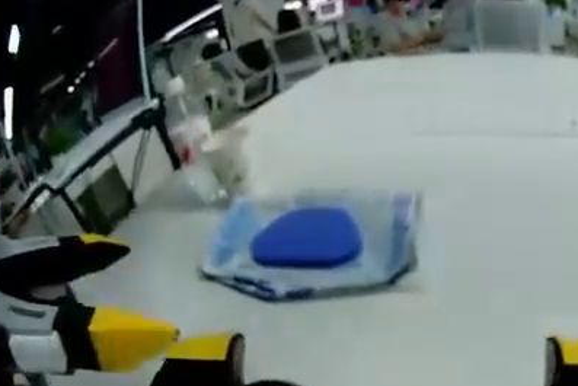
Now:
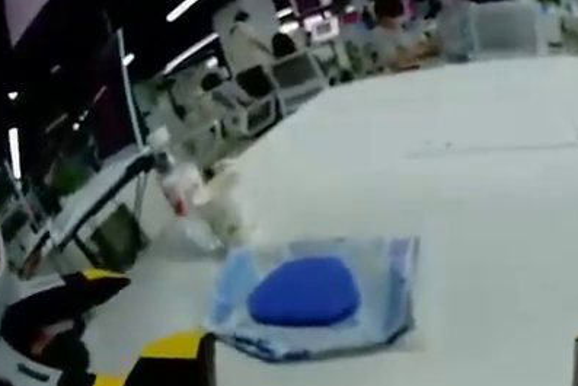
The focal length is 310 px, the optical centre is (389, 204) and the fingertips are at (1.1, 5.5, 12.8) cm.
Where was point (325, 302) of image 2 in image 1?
[328, 246]
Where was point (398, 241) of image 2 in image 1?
[401, 194]
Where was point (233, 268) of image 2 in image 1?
[236, 216]
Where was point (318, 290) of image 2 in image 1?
[321, 236]
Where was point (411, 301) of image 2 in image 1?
[413, 246]
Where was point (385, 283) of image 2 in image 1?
[388, 231]
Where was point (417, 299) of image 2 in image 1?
[419, 245]
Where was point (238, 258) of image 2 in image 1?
[241, 207]
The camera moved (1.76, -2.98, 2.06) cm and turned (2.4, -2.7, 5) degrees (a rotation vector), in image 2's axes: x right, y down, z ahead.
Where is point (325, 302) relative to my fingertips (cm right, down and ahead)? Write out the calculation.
Same point in image 1: (328, 246)
Lens distortion: too large to triangulate
Depth by eye ≈ 24.3 cm
Right of the camera ≈ -5.3 cm
Down from the camera ≈ 8.1 cm
Offset = (right, down, depth) - fingertips = (-5.3, 8.1, 24.3) - (1.1, 5.5, 12.8) = (-6.4, 2.6, 11.5) cm
If I closed now, would that point be between the fingertips? no
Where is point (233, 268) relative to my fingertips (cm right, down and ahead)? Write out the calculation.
Same point in image 1: (236, 216)
Lens distortion: too large to triangulate
Depth by eye ≈ 30.0 cm
Right of the camera ≈ -16.9 cm
Down from the camera ≈ 7.0 cm
Offset = (right, down, depth) - fingertips = (-16.9, 7.0, 30.0) - (1.1, 5.5, 12.8) = (-18.0, 1.5, 17.2) cm
If I closed now, would that point be between the fingertips? no
